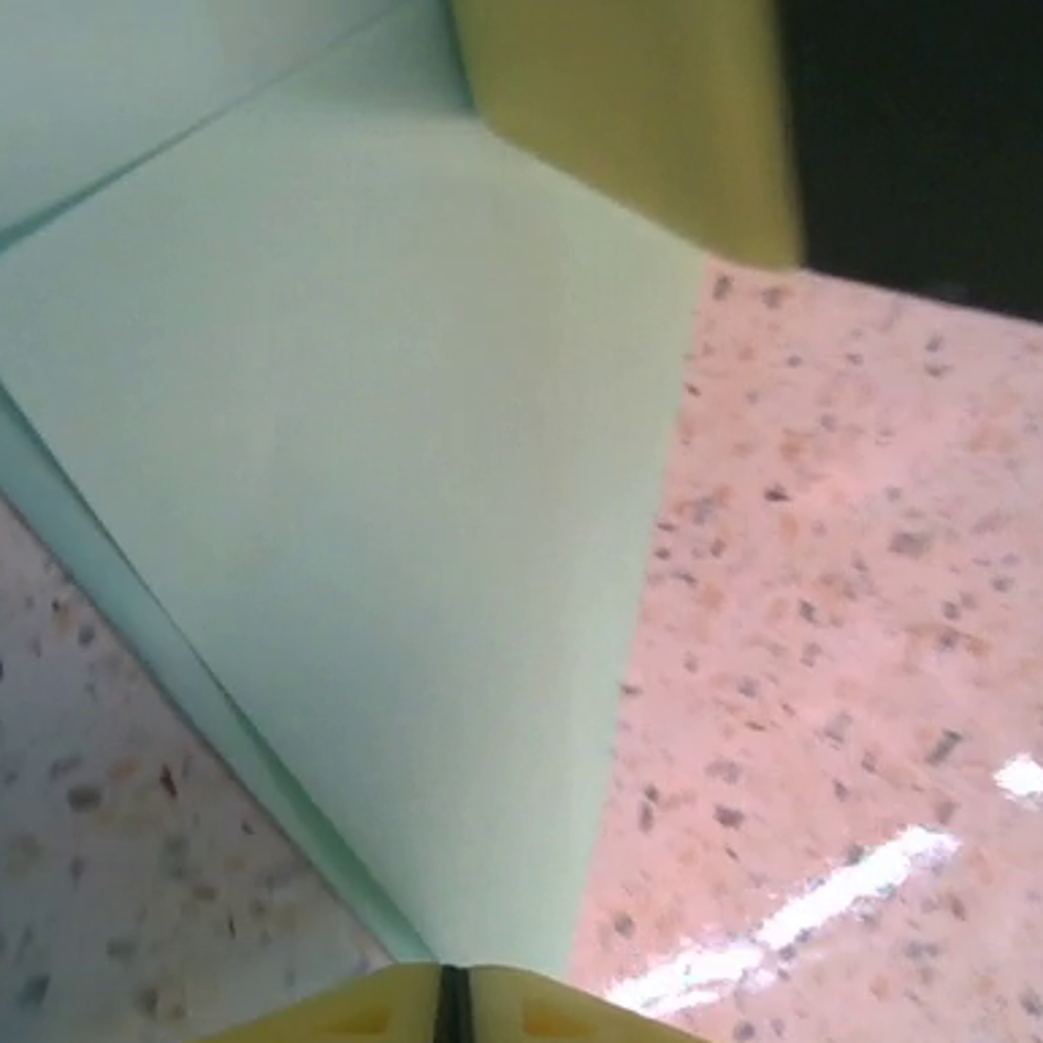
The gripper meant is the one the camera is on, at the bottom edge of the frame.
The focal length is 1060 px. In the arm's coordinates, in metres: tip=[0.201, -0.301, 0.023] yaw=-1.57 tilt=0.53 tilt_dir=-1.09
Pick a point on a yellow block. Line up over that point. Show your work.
Yellow block: at (643, 85)
Going straight down, the gripper lands at: (398, 948)
Offset right in the picture ≈ 0.004 m
Offset up in the picture ≈ 0.072 m
Picture right, in the arm's axes = (cos(yaw), sin(yaw)) = (cos(-1.57), sin(-1.57)) = (0.001, -1.000)
Picture up, in the arm's axes = (-sin(yaw), cos(yaw)) = (1.000, 0.001)
Move = offset right × picture right + offset up × picture up = 0.004 × (0.001, -1.000) + 0.072 × (1.000, 0.001) = (0.072, -0.004) m
Target = tip + move = (0.201, -0.301) + (0.072, -0.004) = (0.273, -0.305) m
Length of the move = √(0.072² + (-0.004)²) = 0.072 m
Lined up to begin with (within 0.02 m)? 0.072 ≥ 0.02, so no
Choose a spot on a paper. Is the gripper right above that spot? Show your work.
Paper: at (348, 358)
Going straight down, the gripper lands at: (398, 948)
Offset right in the picture ≈ -0.004 m
Offset up in the picture ≈ 0.056 m
Picture right, in the arm's axes = (cos(yaw), sin(yaw)) = (cos(-1.57), sin(-1.57)) = (0.001, -1.000)
Picture up, in the arm's axes = (-sin(yaw), cos(yaw)) = (1.000, 0.001)
Move = offset right × picture right + offset up × picture up = -0.004 × (0.001, -1.000) + 0.056 × (1.000, 0.001) = (0.056, 0.004) m
Target = tip + move = (0.201, -0.301) + (0.056, 0.004) = (0.257, -0.297) m
Length of the move = √(0.056² + 0.004²) = 0.056 m
Lined up (within 0.02 m)? 0.056 ≥ 0.02, so no
